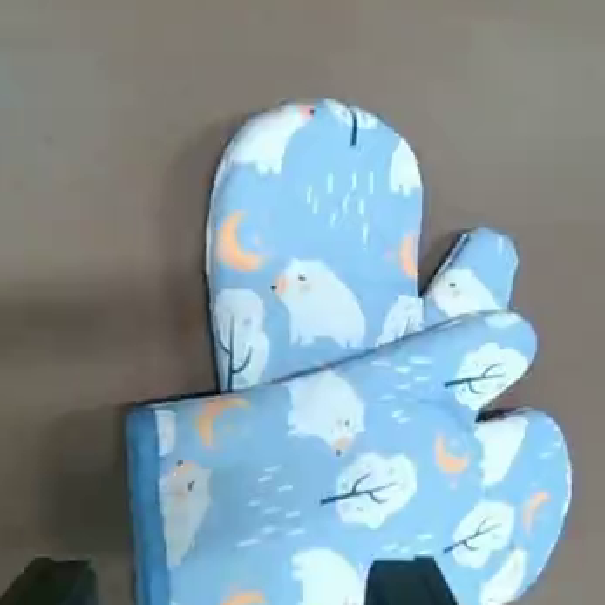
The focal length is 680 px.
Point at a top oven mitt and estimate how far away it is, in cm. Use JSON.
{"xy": [316, 201], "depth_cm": 29.2}
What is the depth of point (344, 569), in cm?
32.1
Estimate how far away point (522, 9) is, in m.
0.342
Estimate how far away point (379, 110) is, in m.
0.320
